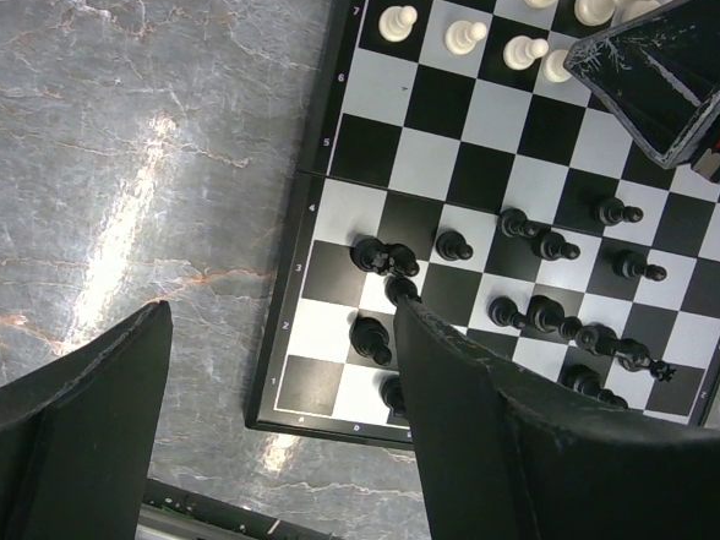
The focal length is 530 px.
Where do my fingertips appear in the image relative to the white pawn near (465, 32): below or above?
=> Below.
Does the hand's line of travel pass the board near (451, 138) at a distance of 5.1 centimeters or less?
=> No.
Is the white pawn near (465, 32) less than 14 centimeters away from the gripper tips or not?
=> No.
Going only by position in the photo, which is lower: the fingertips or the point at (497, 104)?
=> The fingertips.
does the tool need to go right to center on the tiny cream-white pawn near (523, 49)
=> Yes.
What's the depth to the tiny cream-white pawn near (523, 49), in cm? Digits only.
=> 26
